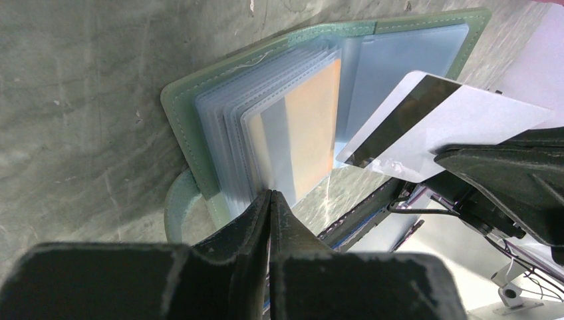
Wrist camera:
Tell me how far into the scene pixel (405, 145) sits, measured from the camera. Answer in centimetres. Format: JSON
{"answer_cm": 14.2}
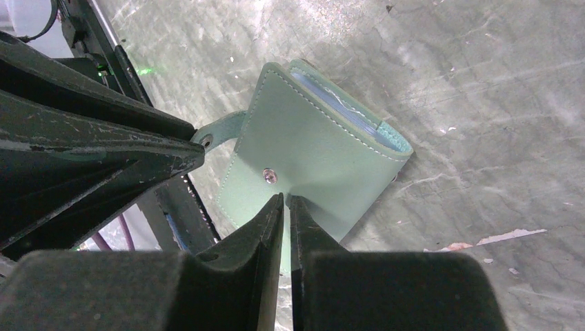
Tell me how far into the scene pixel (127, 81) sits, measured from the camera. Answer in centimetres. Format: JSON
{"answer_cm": 28.5}
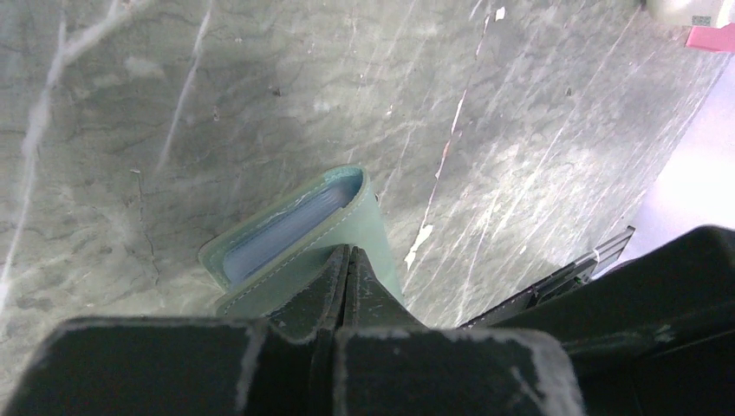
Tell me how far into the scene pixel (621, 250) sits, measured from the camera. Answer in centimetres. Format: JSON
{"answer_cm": 72.6}
